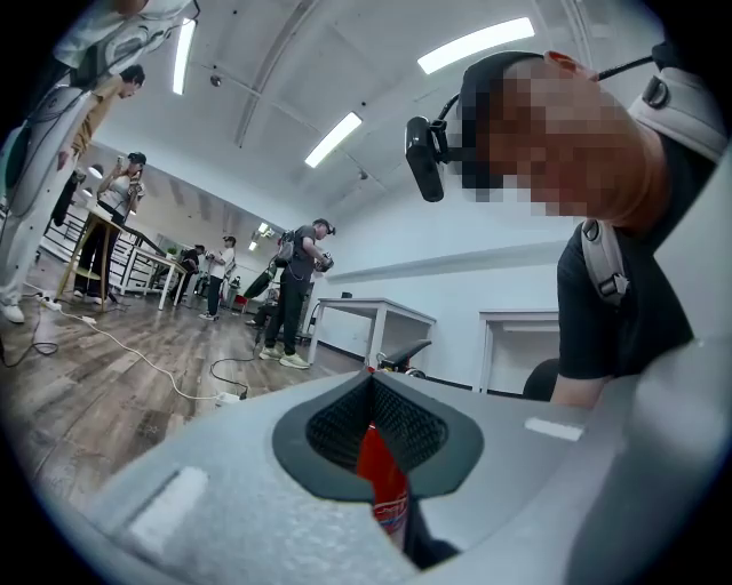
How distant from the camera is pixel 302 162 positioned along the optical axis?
281.5 centimetres

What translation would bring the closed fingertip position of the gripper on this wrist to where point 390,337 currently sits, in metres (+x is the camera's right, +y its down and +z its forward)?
(0.275, 0.612, 2.145)

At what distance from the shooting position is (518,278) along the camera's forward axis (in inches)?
54.90

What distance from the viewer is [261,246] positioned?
534.4cm

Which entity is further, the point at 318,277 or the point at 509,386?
the point at 318,277

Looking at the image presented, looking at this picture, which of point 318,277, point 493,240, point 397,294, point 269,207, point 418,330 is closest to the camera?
point 493,240

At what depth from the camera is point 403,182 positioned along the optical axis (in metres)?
2.794

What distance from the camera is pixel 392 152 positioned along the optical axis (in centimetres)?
234.7

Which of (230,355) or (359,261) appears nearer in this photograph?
(230,355)

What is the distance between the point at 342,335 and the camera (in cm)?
299.5

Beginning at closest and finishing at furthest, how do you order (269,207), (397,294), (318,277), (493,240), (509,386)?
(509,386) < (493,240) < (397,294) < (269,207) < (318,277)

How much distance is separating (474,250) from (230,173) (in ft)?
14.181

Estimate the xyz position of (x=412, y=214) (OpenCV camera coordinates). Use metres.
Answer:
(0.656, -1.132, 2.497)

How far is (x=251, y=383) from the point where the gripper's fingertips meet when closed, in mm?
1205

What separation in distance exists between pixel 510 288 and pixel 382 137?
269.8 cm

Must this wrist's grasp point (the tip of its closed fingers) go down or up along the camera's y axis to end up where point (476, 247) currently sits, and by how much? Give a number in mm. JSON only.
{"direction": "up", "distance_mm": 498}

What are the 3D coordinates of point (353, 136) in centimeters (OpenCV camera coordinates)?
(-24.2, -238.1, 220.0)

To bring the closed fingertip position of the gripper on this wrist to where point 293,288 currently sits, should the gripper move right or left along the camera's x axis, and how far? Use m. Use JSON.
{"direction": "left", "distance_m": 0.768}

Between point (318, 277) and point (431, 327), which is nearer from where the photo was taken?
point (431, 327)

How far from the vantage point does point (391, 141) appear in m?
2.180

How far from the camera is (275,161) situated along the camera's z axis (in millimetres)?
2835

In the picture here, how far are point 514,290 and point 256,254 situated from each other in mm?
6781

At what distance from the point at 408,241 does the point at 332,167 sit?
206.9 cm

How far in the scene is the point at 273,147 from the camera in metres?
2.539

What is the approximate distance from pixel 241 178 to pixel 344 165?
2.075 metres

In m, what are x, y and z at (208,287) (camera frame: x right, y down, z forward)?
(-3.083, -0.011, 2.627)

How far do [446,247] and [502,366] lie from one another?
1.415 metres
